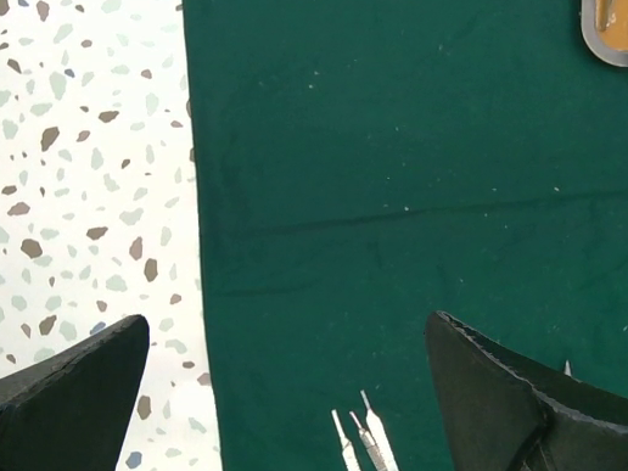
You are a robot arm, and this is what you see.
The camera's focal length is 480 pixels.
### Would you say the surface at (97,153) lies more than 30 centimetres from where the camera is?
Yes.

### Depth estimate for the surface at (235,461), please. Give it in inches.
15.6 inches.

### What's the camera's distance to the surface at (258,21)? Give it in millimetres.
430 millimetres.

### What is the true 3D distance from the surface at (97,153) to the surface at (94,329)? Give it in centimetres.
15.7 centimetres.

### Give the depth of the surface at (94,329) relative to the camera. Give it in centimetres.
41.6 centimetres.

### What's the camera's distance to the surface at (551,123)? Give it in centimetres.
40.9 centimetres.

